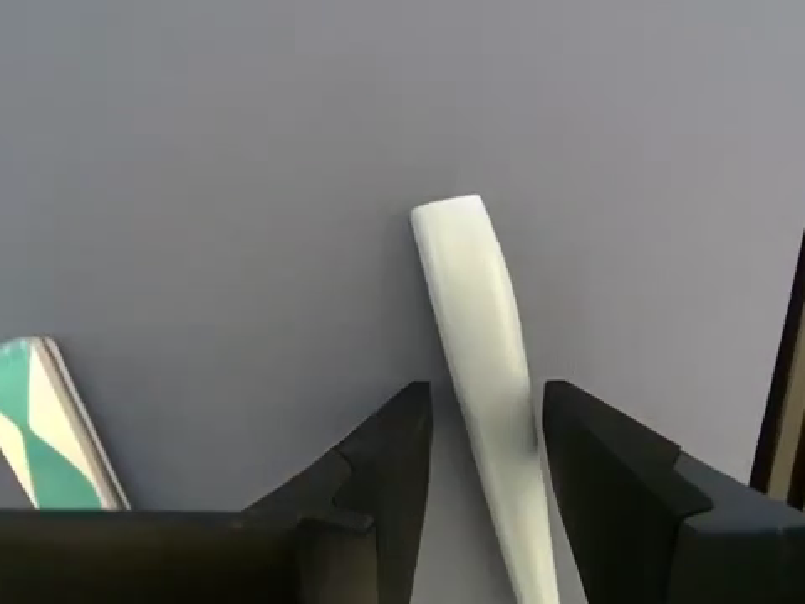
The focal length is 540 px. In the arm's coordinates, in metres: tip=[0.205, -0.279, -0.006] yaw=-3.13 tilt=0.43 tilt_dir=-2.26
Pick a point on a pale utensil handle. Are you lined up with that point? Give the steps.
Pale utensil handle: pixel (480, 343)
Going straight down, the gripper lands at: (484, 401)
Error right in the image ~ -0.004 m
Error up in the image ~ 0.012 m
Image right, in the arm's axes = (cos(yaw), sin(yaw)) = (cos(-3.13), sin(-3.13)) = (-1.000, -0.012)
Image up, in the arm's axes = (-sin(yaw), cos(yaw)) = (0.012, -1.000)
Move = error right * image right + error up * image up = -0.004 * (-1.000, -0.012) + 0.012 * (0.012, -1.000) = (0.004, -0.012) m
Goal = tip + move = (0.205, -0.279) + (0.004, -0.012) = (0.209, -0.291) m
Length of the move = sqrt(0.004**2 + (-0.012)**2) = 0.013 m
Lined up (within 0.02 m)? 0.013 < 0.02, so yes
